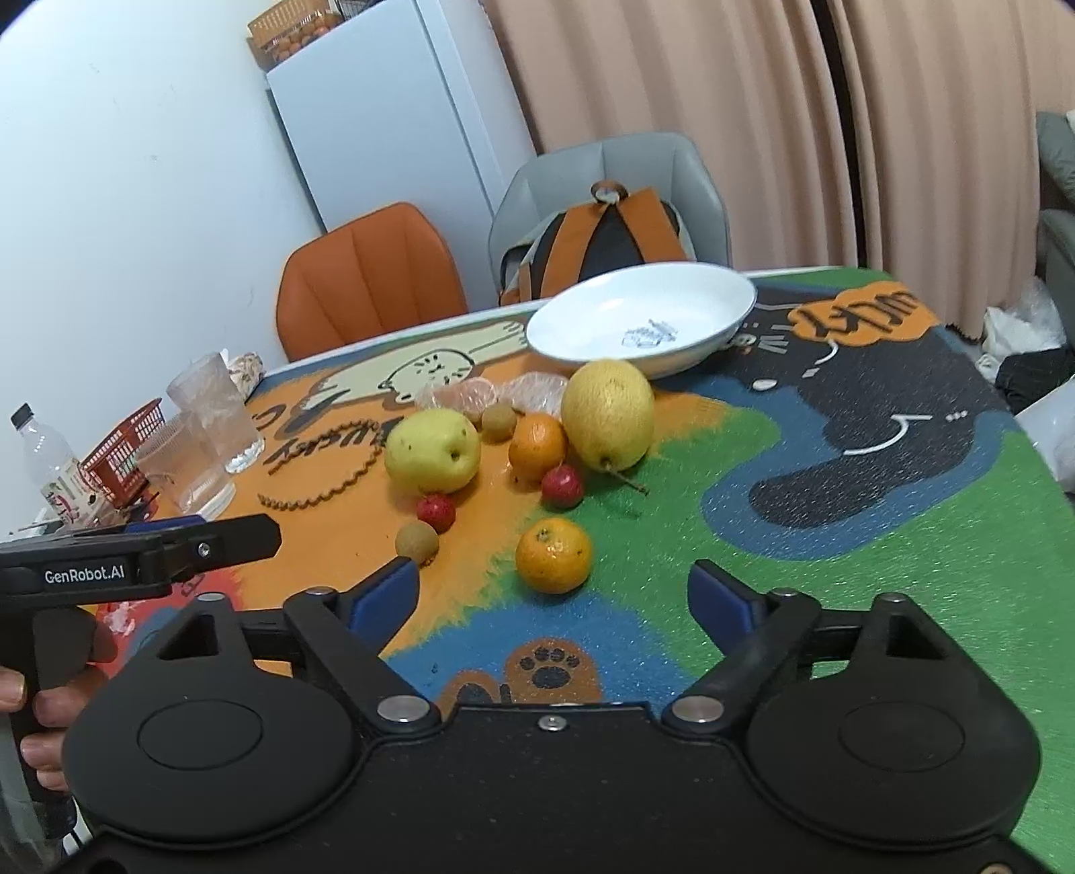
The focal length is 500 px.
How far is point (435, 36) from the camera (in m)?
0.854
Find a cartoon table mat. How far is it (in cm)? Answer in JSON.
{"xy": [840, 538], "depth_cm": 22.4}
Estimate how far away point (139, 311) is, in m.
0.719
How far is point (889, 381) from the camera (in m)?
0.303
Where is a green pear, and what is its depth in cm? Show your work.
Position in the image: (432, 451)
Edge pixels: (383, 457), (482, 446)
Size in the image = sqrt((482 - 383)^2 + (457 - 446)^2) = 100 px
Actual size: about 6.7 cm
Distance from the camera = focal length * actual size / size in the image = 500 * 6.7 / 100 = 33.5 cm
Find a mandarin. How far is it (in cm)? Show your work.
Position in the image: (553, 555)
Edge pixels: (514, 556), (593, 556)
Size in the image = 593 - 514 = 79 px
Actual size: about 3.9 cm
Distance from the camera = focal length * actual size / size in the image = 500 * 3.9 / 79 = 24.7 cm
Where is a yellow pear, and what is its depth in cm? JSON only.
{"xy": [607, 413], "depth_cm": 28.8}
